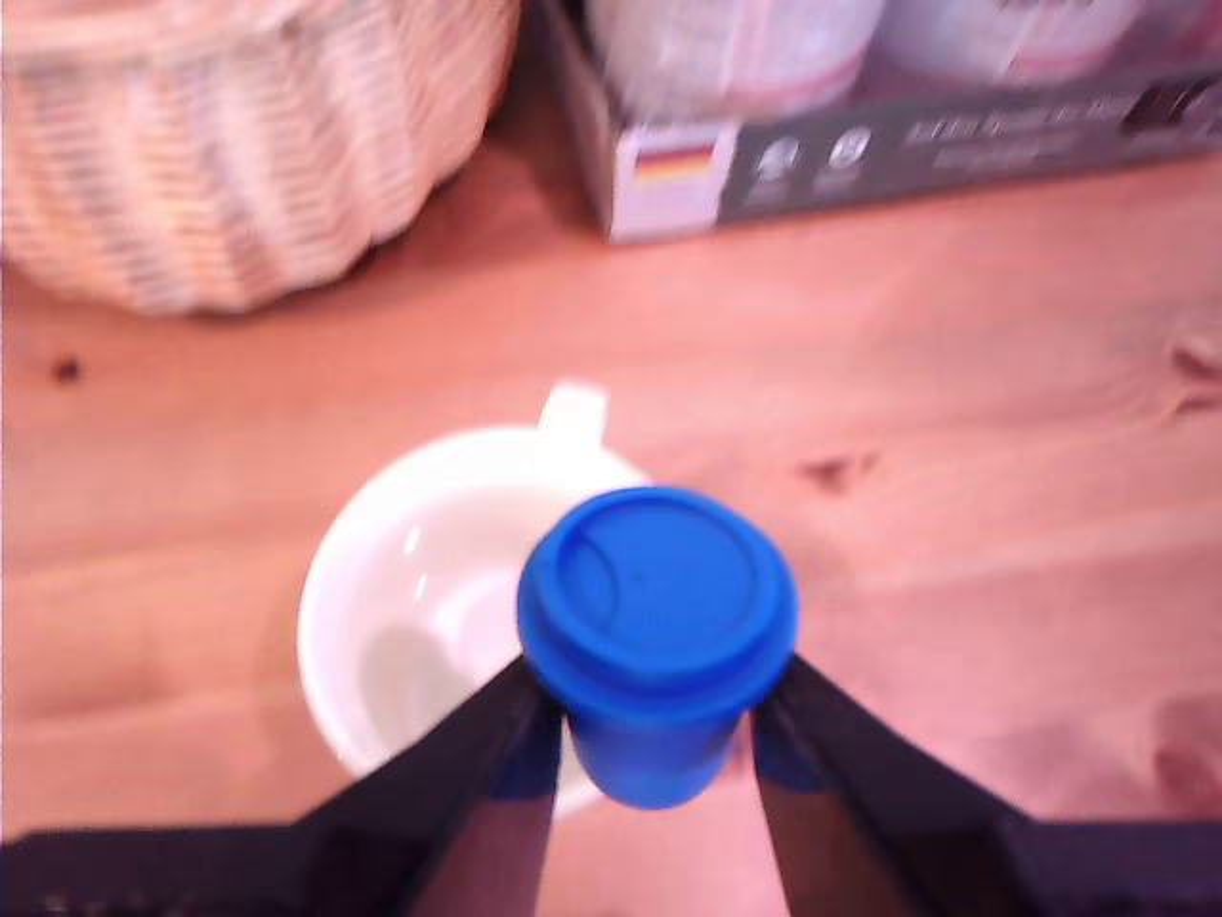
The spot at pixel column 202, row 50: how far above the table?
11.1cm.
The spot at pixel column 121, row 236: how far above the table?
5.5cm.
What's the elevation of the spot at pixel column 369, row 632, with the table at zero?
5.6cm.
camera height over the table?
25.3cm.
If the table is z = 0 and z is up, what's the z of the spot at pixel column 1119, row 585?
0.0cm.
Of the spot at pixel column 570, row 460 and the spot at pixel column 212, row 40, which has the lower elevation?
The spot at pixel column 570, row 460.
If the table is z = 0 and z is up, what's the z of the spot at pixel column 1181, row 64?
5.4cm.
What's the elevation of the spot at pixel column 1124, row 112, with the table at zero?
3.5cm.
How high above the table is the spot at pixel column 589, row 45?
5.4cm.
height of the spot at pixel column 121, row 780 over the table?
0.0cm.
